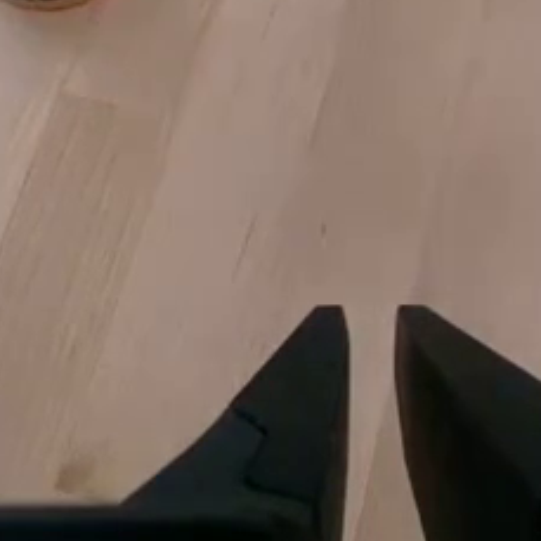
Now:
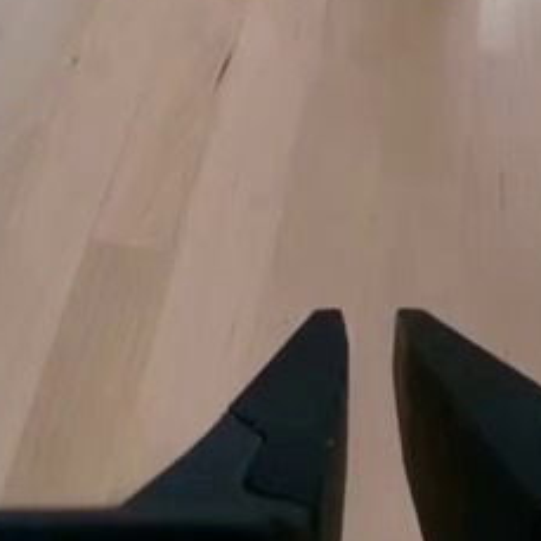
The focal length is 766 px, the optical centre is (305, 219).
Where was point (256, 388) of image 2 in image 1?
on the gripper
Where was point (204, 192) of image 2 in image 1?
[223, 31]
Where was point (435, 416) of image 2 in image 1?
on the gripper
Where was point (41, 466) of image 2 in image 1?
out of view
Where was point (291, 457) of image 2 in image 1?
on the gripper
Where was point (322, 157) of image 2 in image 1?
out of view
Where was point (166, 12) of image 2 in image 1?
out of view
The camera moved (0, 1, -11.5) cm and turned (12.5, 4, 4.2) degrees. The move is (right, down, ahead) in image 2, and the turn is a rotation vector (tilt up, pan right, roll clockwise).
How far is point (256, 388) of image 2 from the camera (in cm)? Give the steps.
Match in image 1: it moves with the camera, so can't triangulate
Depth ≈ 7.7 cm
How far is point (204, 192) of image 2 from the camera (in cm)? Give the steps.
Match in image 1: (223, 31)
Lens distortion: small
Corrected for the turn = (223, 31) rotated by (-12.5, -4, -4.2) degrees = (164, 209)
Parallax in x = 164 − 204 = -40 px
Pixels from centre = 164 − 305 = -141 px
Depth = (focal length × move right − pixels from centre × move ahead) / parallax = (766 × 0 − (-141) × (-11.5)) / (-40) = (0 − 1621.5) / (-40) = -1621.5 / (-40) = 40.5 cm
